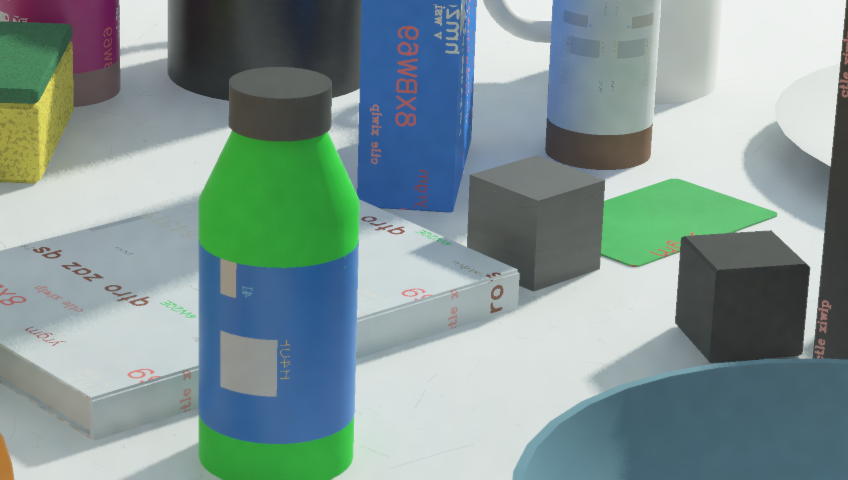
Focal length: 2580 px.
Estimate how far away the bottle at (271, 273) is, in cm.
76.3
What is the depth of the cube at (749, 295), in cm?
92.6
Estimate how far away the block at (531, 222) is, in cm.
94.3
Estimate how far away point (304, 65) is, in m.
1.110
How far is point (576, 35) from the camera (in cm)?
103.0
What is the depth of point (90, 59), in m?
1.097
